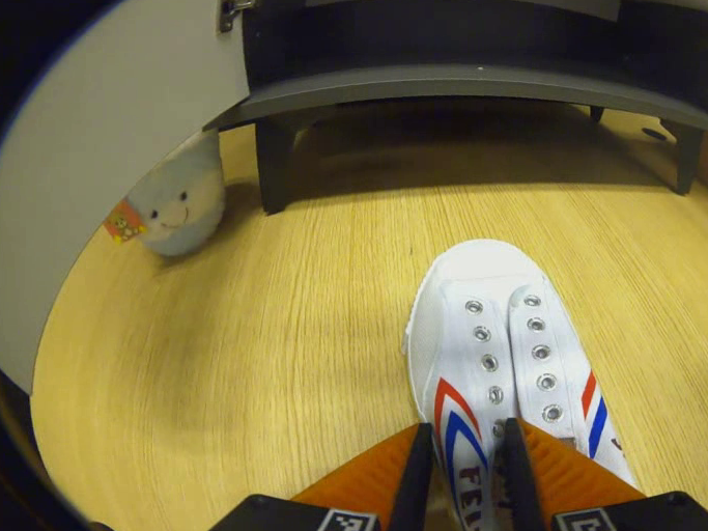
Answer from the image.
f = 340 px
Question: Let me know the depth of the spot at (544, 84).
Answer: 17.4 cm

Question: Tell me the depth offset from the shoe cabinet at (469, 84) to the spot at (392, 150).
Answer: 19.3 cm

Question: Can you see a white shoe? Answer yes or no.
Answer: Yes

